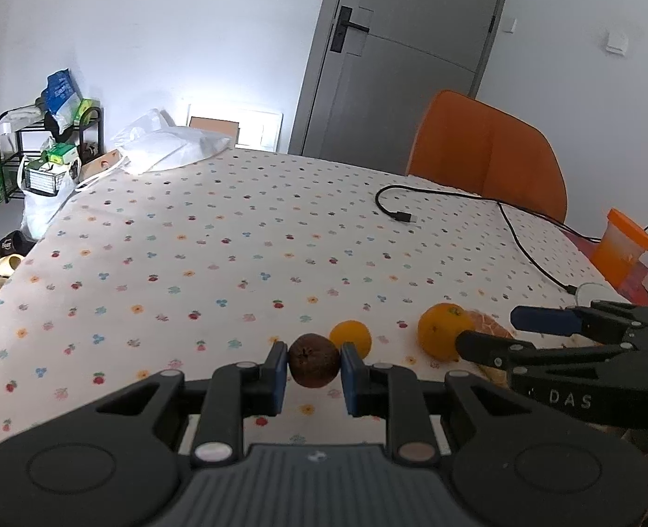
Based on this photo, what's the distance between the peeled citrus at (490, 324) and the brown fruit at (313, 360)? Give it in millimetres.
Roughly 162mm.
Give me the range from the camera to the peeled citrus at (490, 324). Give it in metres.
Roughly 0.232m from the viewpoint.
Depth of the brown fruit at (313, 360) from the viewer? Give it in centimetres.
Approximately 13.1cm.
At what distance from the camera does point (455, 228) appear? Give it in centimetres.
Roughly 41.0cm.
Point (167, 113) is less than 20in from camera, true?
No
